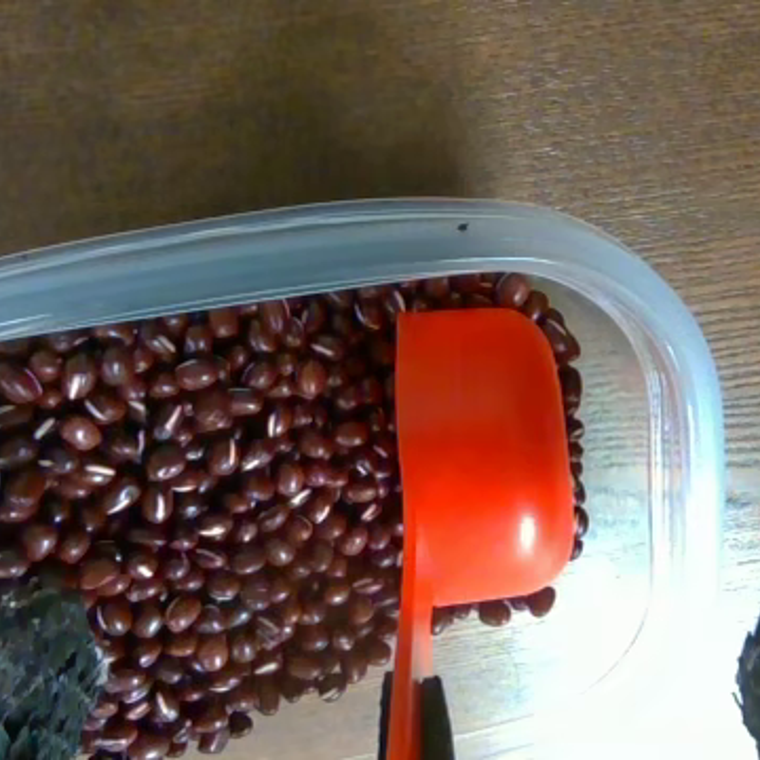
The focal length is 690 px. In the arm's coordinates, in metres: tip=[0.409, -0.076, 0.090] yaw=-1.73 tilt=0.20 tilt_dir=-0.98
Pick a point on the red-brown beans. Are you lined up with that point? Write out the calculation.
Red-brown beans: pixel (138, 486)
Where the gripper would land: (392, 475)
Error right in the picture ~ -0.049 m
Error up in the picture ~ 0.003 m
Picture right, in the arm's axes = (cos(yaw), sin(yaw)) = (cos(-1.73), sin(-1.73)) = (-0.159, -0.987)
Picture up, in the arm's axes = (-sin(yaw), cos(yaw)) = (0.987, -0.159)
Move = error right * picture right + error up * picture up = -0.049 * (-0.159, -0.987) + 0.003 * (0.987, -0.159) = (0.011, 0.048) m
Target = tip + move = (0.409, -0.076) + (0.011, 0.048) = (0.420, -0.028) m
Distance to move = sqrt(0.011**2 + 0.048**2) = 0.049 m
Lined up (within 0.02 m)? 0.049 >= 0.02, so no
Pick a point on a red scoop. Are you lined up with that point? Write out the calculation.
Red scoop: pixel (478, 457)
Where the gripper would land: (392, 475)
Error right in the picture ~ 0.013 m
Error up in the picture ~ 0.011 m
Picture right, in the arm's axes = (cos(yaw), sin(yaw)) = (cos(-1.73), sin(-1.73)) = (-0.159, -0.987)
Picture up, in the arm's axes = (-sin(yaw), cos(yaw)) = (0.987, -0.159)
Move = error right * picture right + error up * picture up = 0.013 * (-0.159, -0.987) + 0.011 * (0.987, -0.159) = (0.009, -0.015) m
Target = tip + move = (0.409, -0.076) + (0.009, -0.015) = (0.418, -0.091) m
Distance to move = sqrt(0.009**2 + (-0.015)**2) = 0.017 m
Lined up (within 0.02 m)? 0.017 < 0.02, so yes
